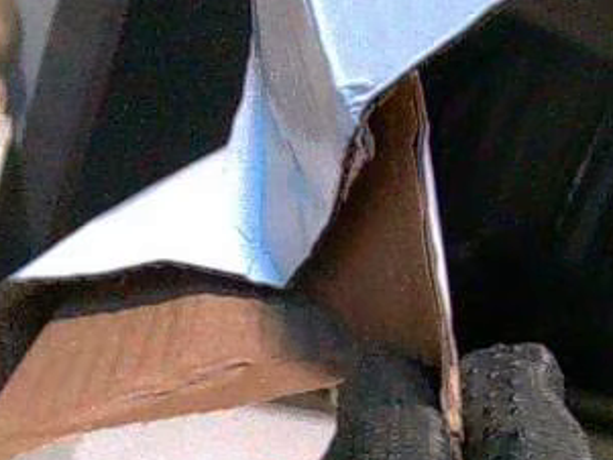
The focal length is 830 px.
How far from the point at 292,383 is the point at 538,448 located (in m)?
0.048

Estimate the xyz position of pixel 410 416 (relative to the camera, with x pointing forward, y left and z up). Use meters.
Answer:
(0.074, -0.010, -0.017)

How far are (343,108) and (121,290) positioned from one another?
0.073m

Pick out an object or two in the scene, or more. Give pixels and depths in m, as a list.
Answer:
- cardboard box [343, 17]: 0.103 m

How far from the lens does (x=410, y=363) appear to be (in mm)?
90

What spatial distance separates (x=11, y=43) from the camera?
1339 mm

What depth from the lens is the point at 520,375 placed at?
0.083 m

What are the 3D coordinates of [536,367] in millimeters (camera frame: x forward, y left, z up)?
(86, -25, -15)

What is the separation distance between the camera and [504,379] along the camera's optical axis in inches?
3.22

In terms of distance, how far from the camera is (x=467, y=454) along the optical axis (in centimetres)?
7.5

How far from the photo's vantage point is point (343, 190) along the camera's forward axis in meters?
0.114

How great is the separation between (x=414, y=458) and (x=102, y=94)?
1.098 m

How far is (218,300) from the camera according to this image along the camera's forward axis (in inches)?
5.48

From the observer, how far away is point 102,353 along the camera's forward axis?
0.145 m

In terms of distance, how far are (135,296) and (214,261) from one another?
2.0 cm
